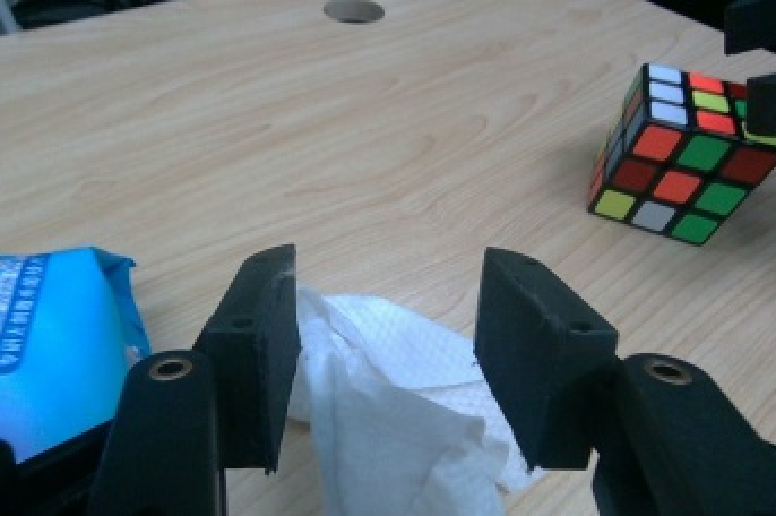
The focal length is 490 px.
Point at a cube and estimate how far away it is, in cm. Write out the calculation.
Position in the image: (682, 164)
Edges: (666, 234), (714, 78)
Size in the image = sqrt((714 - 666)^2 + (234 - 78)^2) = 163 px
Physical size: about 7.4 cm
Distance from the camera = focal length * physical size / size in the image = 490 * 7.4 / 163 = 22.2 cm
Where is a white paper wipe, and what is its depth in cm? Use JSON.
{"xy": [419, 456], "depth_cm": 15.5}
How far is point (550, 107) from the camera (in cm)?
31.4
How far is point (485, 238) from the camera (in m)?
0.234
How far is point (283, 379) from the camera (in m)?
0.088
